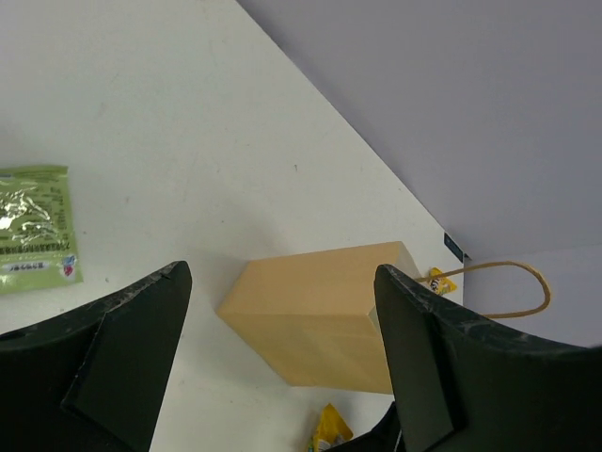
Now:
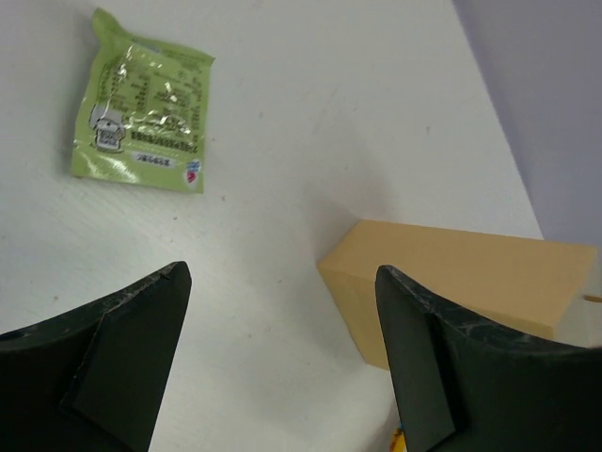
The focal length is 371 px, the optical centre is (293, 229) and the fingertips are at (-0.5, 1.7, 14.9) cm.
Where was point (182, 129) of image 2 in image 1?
[50, 233]
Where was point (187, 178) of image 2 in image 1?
[65, 272]
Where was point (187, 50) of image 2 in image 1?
[38, 167]
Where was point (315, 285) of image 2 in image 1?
[220, 331]
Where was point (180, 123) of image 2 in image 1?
[46, 229]
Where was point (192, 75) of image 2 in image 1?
[49, 186]
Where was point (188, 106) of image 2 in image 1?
[51, 212]
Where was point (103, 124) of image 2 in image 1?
out of view
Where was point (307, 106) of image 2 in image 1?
[170, 181]
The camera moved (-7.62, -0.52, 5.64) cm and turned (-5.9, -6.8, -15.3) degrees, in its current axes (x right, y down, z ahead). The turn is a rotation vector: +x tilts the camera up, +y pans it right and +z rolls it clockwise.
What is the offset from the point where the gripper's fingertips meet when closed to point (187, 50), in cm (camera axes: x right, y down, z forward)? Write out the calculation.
Match in image 1: (38, 167)
Lens distortion: small
Corrected for the turn = (38, 167) rotated by (5.9, 6.8, 15.3) degrees = (120, 75)
Shift in x = 120 - 187 = -67 px
Pixels from centre = 120 - 293 = -173 px
Depth = (focal length × move right - pixels from centre × move ahead) / shift = (371 × (-7.62) - (-173) × 5.64) / (-67) = (-2827.02 - (-975.72)) / (-67) = -1851.3 / (-67) = 27.6 cm
Right of the camera ≈ -8.0 cm
Down from the camera ≈ -13.5 cm
From the fingertips = (right, down, depth) - fingertips = (-8.0, -13.5, 27.6) - (-0.5, 1.7, 14.9) = (-7.5, -15.2, 12.7) cm
Between the fingers? no
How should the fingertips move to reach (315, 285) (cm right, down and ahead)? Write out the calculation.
Match in image 1: (220, 331)
Lens distortion: small
Corrected for the turn = (220, 331) rotated by (5.9, 6.8, 15.3) degrees = (247, 274)
Shift in x = 247 - 315 = -68 px
Pixels from centre = 247 - 293 = -46 px
Depth = (focal length × move right - pixels from centre × move ahead) / shift = (371 × (-7.62) - (-46) × 5.64) / (-68) = (-2827.02 - (-259.44)) / (-68) = -2567.58 / (-68) = 37.8 cm
Right of the camera = (x - centre x) × depth / focal length = (315 - 293) × 37.8 / 371 = 2.2 cm
Down from the camera = (y - centre y) × depth / focal length = (285 - 229) × 37.8 / 371 = 5.7 cm
From the fingertips = (right, down, depth) - fingertips = (2.2, 5.7, 37.8) - (-0.5, 1.7, 14.9) = (2.7, 4.0, 22.9) cm
Between the fingers? no
